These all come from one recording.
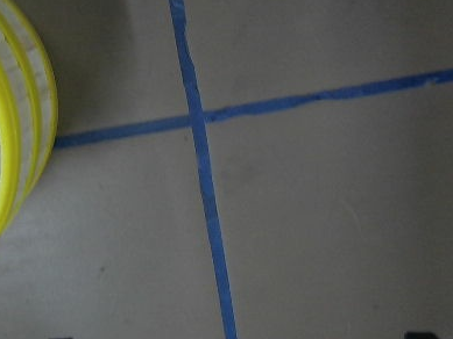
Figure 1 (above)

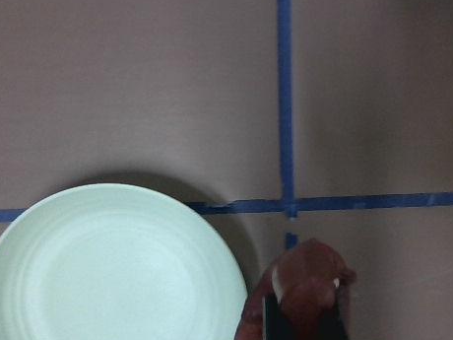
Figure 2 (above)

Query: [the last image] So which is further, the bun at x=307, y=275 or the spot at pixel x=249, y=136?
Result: the spot at pixel x=249, y=136
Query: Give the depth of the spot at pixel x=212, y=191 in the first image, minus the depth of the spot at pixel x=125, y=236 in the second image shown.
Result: 6.2 centimeters
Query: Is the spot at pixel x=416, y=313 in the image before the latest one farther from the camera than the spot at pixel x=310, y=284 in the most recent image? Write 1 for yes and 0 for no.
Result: 1
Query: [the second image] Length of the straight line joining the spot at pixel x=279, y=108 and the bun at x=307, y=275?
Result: 20.5 centimeters
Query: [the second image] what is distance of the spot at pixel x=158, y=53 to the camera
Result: 34.0 centimeters
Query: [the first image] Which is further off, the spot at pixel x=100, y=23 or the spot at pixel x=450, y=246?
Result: the spot at pixel x=450, y=246
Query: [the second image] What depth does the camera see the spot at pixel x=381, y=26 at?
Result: 31.9 centimeters
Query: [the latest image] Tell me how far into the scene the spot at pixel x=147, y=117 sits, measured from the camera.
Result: 34.9 centimeters
